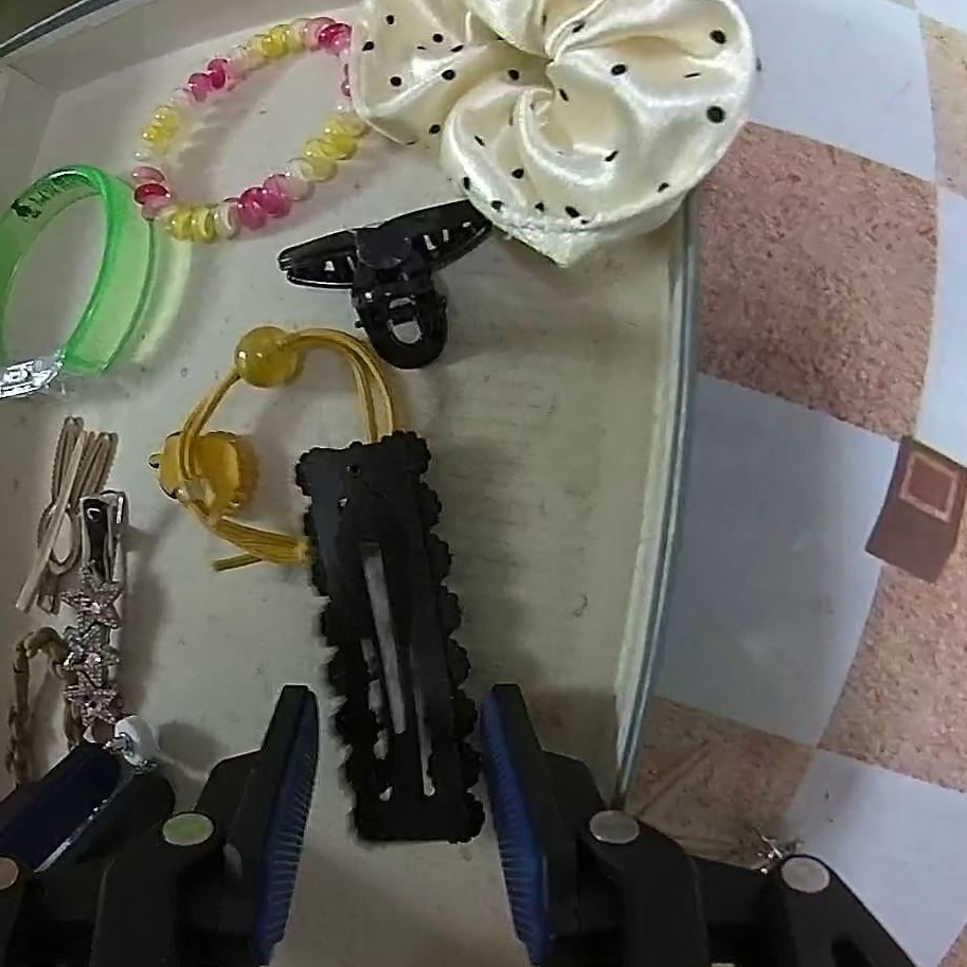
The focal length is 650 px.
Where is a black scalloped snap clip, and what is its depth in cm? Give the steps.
Position in the image: (394, 626)
Edge pixels: (360, 440), (425, 842)
Span in the image = √((425 - 360)² + (842 - 440)²) = 407 px
Actual span ≈ 8.1 cm
Depth = focal length × actual span / span in the image = 650 × 8.1 / 407 = 12.9 cm
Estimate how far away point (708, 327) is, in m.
0.114
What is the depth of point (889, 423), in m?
0.101
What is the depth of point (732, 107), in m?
0.064
